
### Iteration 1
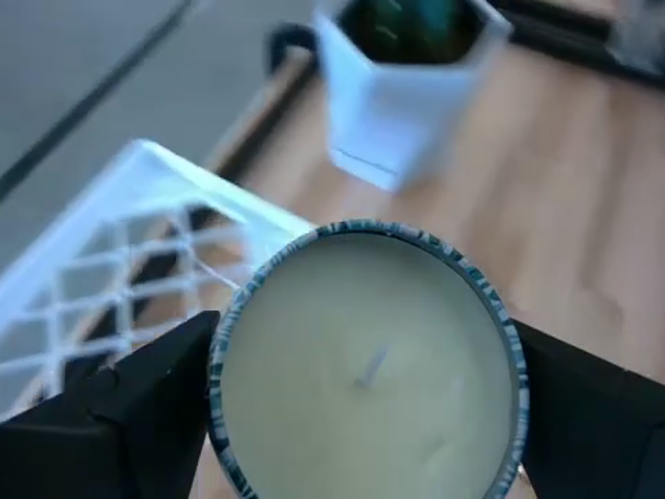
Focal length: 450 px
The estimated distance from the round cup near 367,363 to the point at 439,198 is 38 cm.
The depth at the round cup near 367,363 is 8 cm.

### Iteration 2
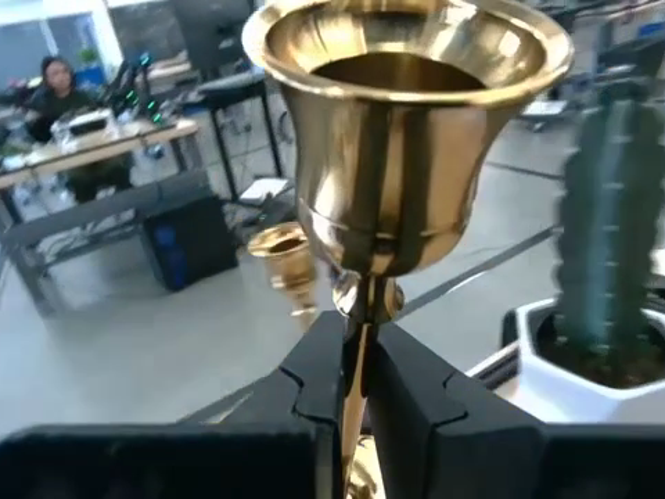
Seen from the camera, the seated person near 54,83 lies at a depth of 270 cm.
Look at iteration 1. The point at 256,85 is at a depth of 168 cm.
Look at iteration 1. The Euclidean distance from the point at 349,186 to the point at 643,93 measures 36 cm.
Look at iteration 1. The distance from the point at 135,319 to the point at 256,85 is 148 cm.
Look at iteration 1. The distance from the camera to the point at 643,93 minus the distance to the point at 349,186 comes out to 7 cm.
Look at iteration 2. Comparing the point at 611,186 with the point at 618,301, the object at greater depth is the point at 618,301.
